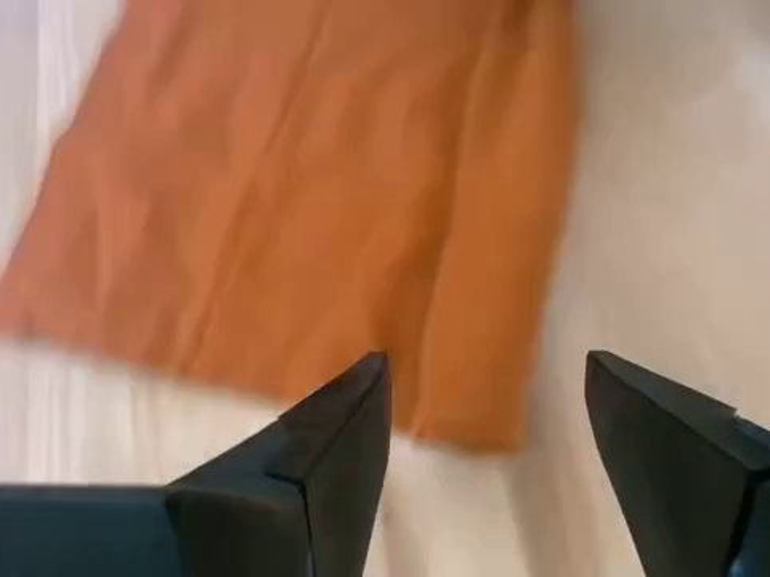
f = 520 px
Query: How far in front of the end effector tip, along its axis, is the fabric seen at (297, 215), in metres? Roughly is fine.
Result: 0.12 metres
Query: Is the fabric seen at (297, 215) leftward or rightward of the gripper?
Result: left
